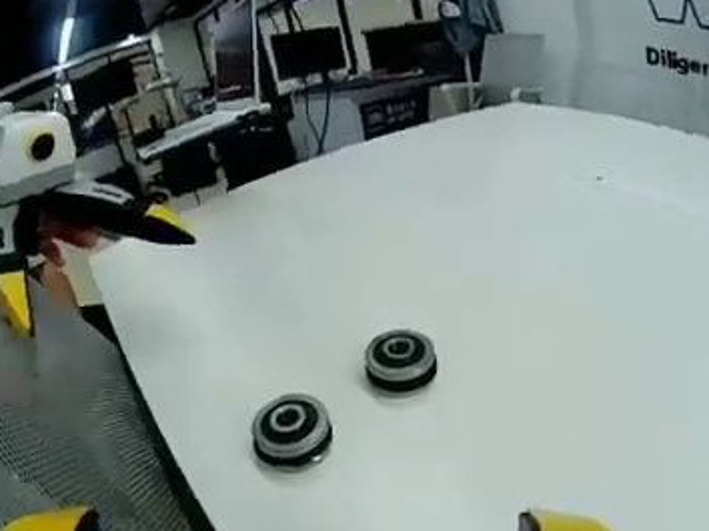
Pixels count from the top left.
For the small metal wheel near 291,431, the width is 0.041m.
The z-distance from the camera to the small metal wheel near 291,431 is 0.213m.
